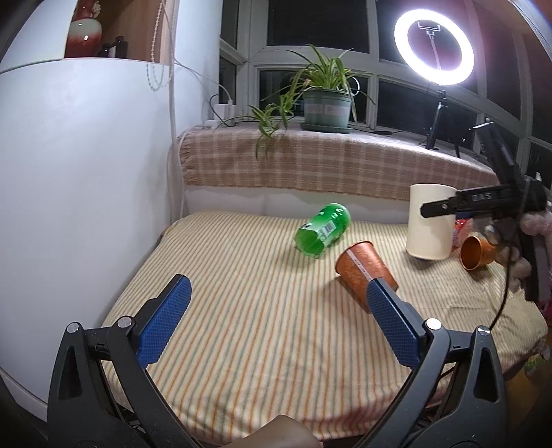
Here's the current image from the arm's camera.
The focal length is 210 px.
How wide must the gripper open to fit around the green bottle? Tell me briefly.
About 55 mm across.
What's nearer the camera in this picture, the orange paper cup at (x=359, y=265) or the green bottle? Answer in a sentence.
That would be the orange paper cup.
